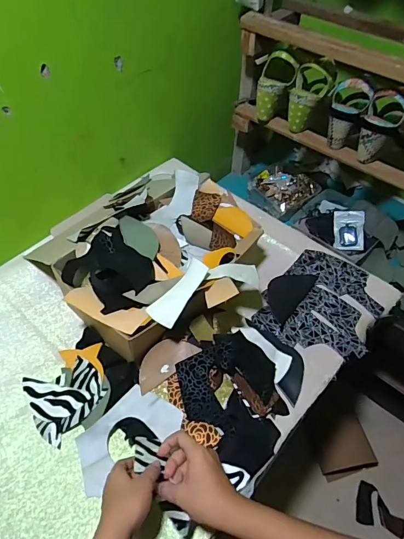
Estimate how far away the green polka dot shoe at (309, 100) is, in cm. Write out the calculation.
Edge pixels: (323, 59), (294, 133)
Physical span across the view ≈ 17.6 cm
Apparent span = √((323 - 294)² + (133 - 59)²) = 79 px
Focal length ≈ 380 px
Depth = focal length · physical span / apparent span = 380 · 17.6 / 79 = 84.7 cm
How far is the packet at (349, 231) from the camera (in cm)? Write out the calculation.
Edge pixels: (349, 210), (349, 251)
Physical span across the view ≈ 10.0 cm
Apparent span = 251 - 210 = 41 px
Depth = focal length · physical span / apparent span = 380 · 10.0 / 41 = 92.7 cm
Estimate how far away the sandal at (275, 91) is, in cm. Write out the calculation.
Edge pixels: (286, 51), (261, 123)
Physical span across the view ≈ 17.3 cm
Apparent span = √((286 - 261)² + (123 - 51)²) = 76 px
Depth = focal length · physical span / apparent span = 380 · 17.3 / 76 = 86.5 cm
